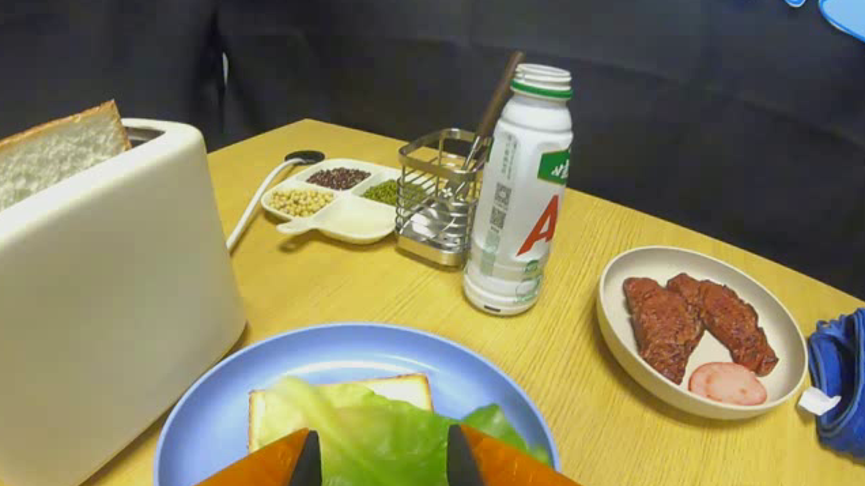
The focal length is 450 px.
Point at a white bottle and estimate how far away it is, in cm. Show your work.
Pixel: (518, 196)
Opposite edges: (480, 182), (561, 198)
Apparent size = sqrt((561 - 480)^2 + (198 - 182)^2) = 83 px
Actual size: about 5.6 cm
Distance from the camera = focal length * actual size / apparent size = 450 * 5.6 / 83 = 30.4 cm
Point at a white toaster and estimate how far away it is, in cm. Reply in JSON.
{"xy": [76, 339], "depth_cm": 17.1}
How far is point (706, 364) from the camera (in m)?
0.274
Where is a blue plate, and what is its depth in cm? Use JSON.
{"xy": [219, 426], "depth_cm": 22.9}
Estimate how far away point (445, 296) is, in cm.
37.3
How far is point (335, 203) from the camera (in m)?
0.472
